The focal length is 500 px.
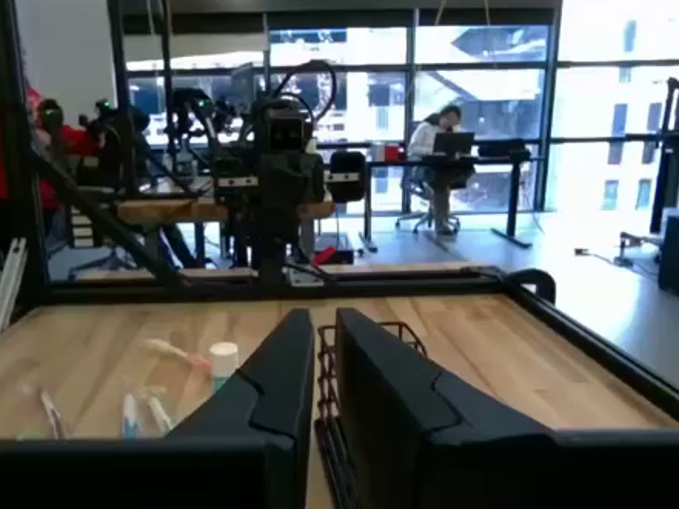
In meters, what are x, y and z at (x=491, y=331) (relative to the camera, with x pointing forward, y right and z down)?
(0.661, 0.191, 0.098)

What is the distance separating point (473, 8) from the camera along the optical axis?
442.3 cm

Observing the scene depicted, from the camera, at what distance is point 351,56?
441.8cm

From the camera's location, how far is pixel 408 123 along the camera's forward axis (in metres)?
4.604

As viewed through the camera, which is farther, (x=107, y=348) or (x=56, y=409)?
(x=107, y=348)

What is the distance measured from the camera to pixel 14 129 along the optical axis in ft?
2.156

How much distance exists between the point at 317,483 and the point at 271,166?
0.335 m

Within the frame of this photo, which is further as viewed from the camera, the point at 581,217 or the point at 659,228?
the point at 581,217

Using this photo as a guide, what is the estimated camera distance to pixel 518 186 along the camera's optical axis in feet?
14.583

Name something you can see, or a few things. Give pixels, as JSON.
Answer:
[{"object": "caddy", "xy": [327, 392]}]

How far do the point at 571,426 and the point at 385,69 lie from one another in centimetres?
439.7

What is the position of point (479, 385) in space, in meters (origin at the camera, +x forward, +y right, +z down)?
(0.530, 0.141, 0.133)

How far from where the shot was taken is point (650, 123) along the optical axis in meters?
4.726

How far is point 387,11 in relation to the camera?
4369 millimetres

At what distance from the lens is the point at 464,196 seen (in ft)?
15.111

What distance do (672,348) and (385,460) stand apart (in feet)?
9.479

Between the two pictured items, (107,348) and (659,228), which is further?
(659,228)

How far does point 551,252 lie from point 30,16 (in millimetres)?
4045
